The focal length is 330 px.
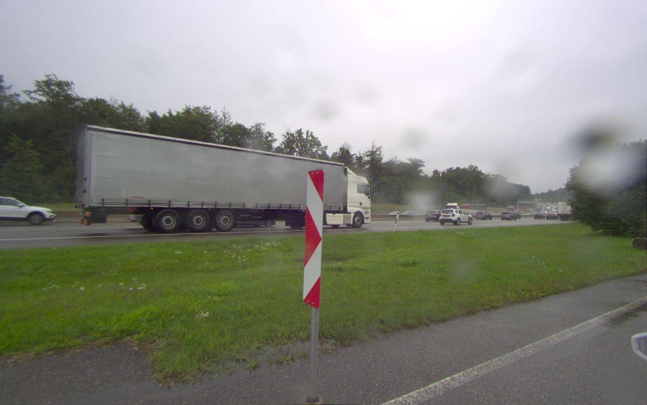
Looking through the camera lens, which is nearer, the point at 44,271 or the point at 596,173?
the point at 44,271

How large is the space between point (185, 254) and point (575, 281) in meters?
8.96

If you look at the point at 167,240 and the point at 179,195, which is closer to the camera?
the point at 167,240

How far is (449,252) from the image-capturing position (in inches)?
360

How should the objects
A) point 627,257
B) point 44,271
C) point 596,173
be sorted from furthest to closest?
point 596,173 → point 627,257 → point 44,271

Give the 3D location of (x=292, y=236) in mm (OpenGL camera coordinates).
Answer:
(-1291, -1176, -12750)

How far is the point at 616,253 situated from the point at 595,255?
66cm

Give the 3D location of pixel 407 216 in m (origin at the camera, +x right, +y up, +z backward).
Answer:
(12.68, -1.68, -51.63)

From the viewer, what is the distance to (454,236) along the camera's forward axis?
16.8m

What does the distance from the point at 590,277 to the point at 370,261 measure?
15.1 ft

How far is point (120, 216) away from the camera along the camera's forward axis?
14.6 meters

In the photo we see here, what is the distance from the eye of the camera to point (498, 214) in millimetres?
65141

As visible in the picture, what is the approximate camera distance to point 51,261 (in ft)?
23.5

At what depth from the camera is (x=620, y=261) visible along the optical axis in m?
8.40

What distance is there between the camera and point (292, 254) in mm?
10284

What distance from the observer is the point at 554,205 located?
2687 inches

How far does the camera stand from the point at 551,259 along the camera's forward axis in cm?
832

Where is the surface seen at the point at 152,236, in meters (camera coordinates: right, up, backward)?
(-5.97, -1.03, -11.42)

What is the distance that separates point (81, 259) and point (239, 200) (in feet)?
30.4

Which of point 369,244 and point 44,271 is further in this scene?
point 369,244

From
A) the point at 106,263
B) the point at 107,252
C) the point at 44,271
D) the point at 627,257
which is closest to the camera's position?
the point at 44,271

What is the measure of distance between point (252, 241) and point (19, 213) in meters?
18.2

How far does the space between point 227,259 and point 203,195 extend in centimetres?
723
